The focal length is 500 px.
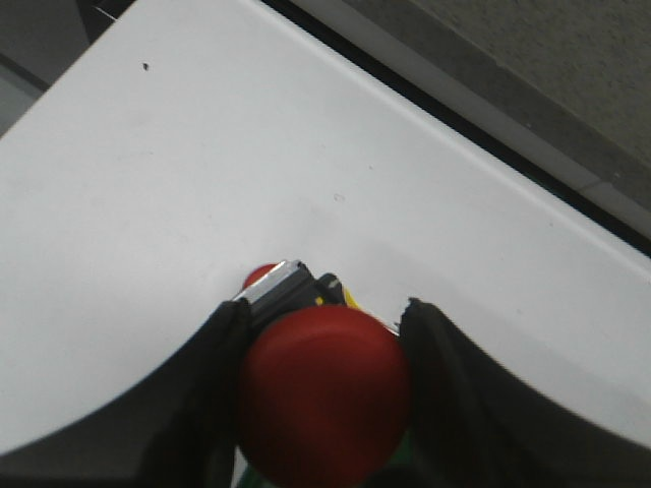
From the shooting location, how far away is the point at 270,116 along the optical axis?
420 mm

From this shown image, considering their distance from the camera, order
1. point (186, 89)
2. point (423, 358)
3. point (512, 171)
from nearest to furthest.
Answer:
point (423, 358)
point (186, 89)
point (512, 171)

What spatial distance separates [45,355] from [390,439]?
30.8 cm

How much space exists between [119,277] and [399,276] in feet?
0.700

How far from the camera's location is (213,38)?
428mm

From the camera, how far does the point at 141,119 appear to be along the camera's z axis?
1.292ft

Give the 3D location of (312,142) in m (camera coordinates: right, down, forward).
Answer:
(-0.011, -0.067, 0.423)

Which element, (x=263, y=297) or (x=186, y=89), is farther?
(x=186, y=89)

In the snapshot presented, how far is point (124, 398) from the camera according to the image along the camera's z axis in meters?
0.078

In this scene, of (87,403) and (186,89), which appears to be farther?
(186,89)

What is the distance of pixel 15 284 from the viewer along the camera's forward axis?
342mm

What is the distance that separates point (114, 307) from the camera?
0.353m

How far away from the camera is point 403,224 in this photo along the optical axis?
42.1 centimetres

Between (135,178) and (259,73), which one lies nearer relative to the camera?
(135,178)

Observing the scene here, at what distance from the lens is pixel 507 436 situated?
6.8cm

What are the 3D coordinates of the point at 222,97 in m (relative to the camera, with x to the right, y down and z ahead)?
(-0.086, -0.103, 0.415)

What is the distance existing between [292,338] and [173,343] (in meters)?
0.277

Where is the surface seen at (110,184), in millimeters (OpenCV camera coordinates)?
(-161, -28, 375)

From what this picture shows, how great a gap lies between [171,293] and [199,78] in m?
0.178

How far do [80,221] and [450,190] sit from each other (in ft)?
0.978

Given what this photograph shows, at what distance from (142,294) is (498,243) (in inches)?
11.60

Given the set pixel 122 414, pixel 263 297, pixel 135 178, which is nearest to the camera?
pixel 122 414

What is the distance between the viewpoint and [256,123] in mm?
415
